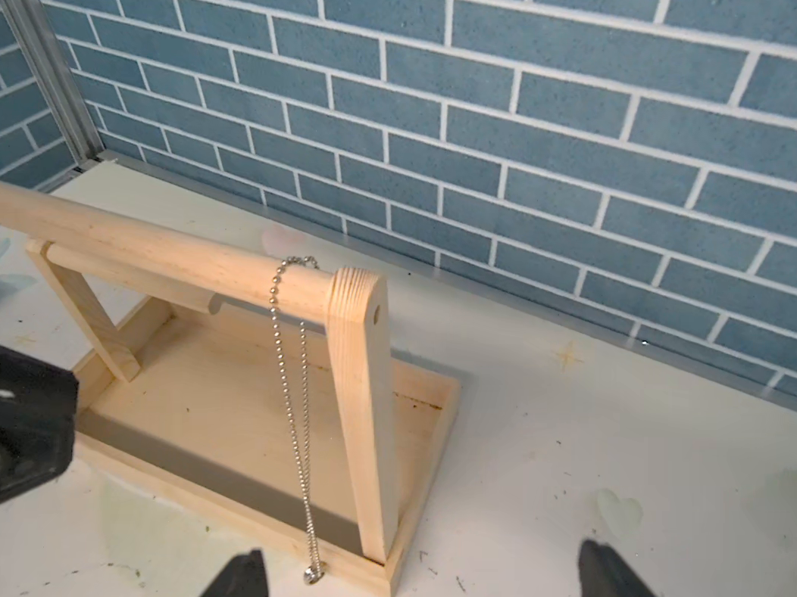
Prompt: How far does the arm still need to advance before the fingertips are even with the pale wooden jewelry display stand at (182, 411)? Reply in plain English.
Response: In the gripper's forward direction, the gap from the tips to the pale wooden jewelry display stand at (182, 411) measures 27.8 cm.

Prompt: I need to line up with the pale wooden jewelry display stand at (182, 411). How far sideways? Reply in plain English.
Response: Relative to the jaws, the side-to-side position of the pale wooden jewelry display stand at (182, 411) is 19.6 cm left.

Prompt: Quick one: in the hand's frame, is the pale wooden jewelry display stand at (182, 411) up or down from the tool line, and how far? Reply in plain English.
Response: For the arm to point straight at the pale wooden jewelry display stand at (182, 411), its up/down shift in the gripper frame is 20.1 cm down.

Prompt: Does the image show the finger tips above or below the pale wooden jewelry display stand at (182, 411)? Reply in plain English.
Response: The finger tips appear below the pale wooden jewelry display stand at (182, 411) in the image.

